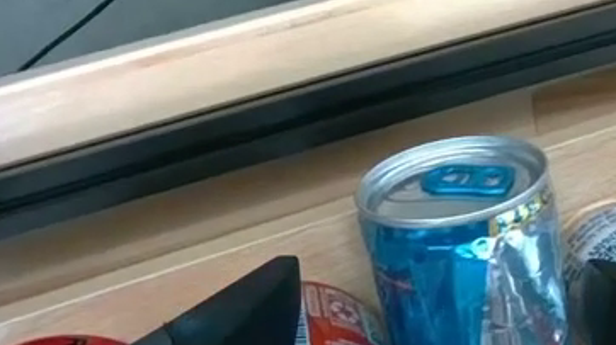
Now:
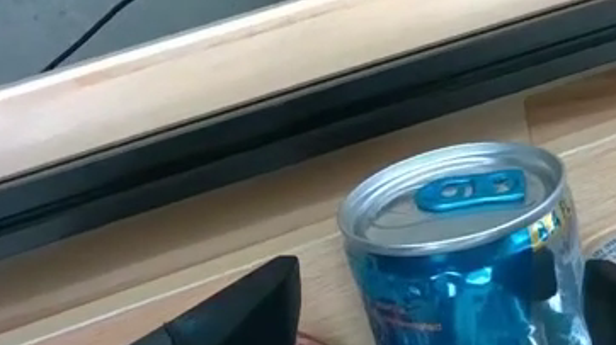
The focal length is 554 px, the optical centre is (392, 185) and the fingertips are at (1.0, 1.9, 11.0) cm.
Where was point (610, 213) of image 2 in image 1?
[604, 195]
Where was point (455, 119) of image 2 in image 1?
[463, 110]
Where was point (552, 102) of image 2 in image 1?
[556, 96]
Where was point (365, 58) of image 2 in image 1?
[371, 57]
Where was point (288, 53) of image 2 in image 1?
[301, 50]
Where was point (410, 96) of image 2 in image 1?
[417, 91]
